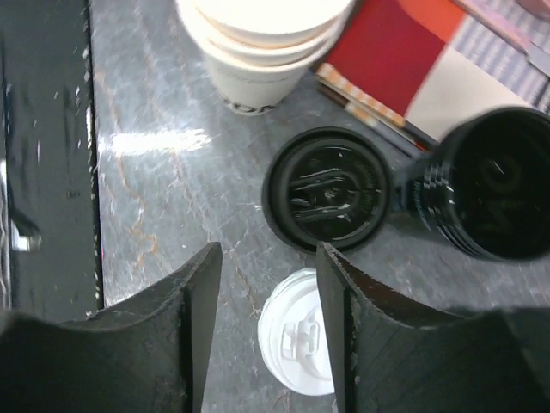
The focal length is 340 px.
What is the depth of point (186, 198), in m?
0.271
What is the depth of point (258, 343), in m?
0.272
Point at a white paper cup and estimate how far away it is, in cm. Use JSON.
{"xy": [251, 89], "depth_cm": 21.0}
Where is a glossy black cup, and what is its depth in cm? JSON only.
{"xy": [478, 193], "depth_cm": 23.7}
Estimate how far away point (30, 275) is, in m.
0.250
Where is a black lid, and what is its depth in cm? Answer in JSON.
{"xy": [327, 191], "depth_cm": 21.9}
